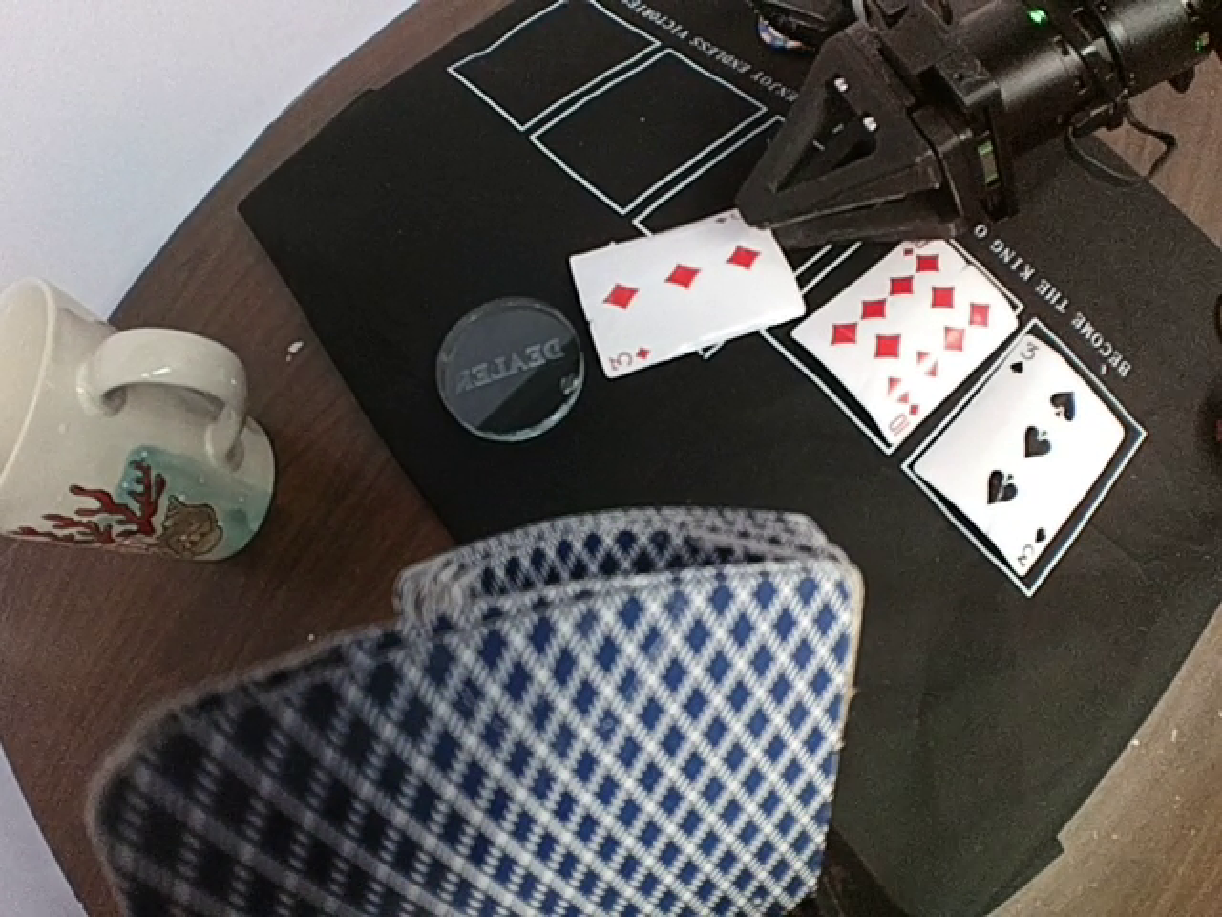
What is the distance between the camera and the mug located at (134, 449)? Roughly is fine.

From the viewpoint of this photo, the mug located at (134, 449) is 18 centimetres away.

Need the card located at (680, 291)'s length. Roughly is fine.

Measured end to end, the card located at (680, 291) is approximately 8 centimetres.

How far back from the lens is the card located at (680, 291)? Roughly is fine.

The depth of the card located at (680, 291) is 25 centimetres.

